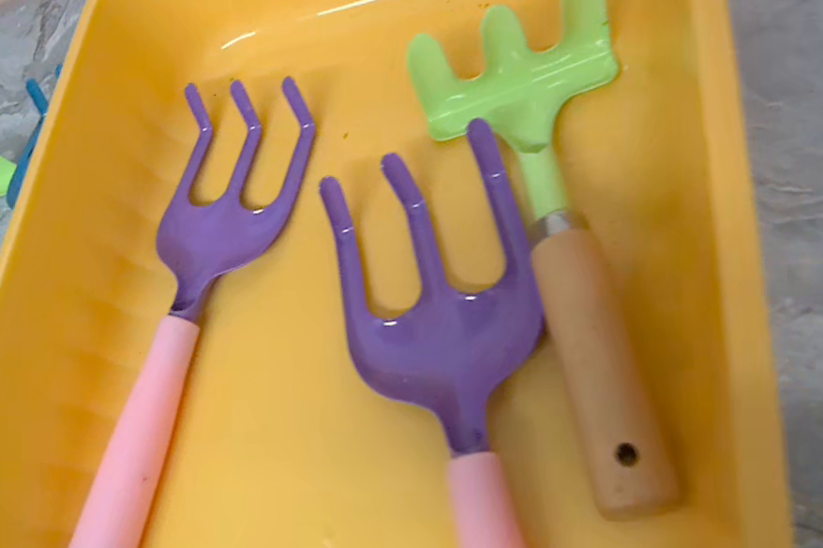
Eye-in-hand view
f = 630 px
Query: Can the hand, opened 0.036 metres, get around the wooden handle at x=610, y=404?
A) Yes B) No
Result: A) Yes
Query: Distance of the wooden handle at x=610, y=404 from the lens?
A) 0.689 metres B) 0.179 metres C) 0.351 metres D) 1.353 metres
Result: B) 0.179 metres
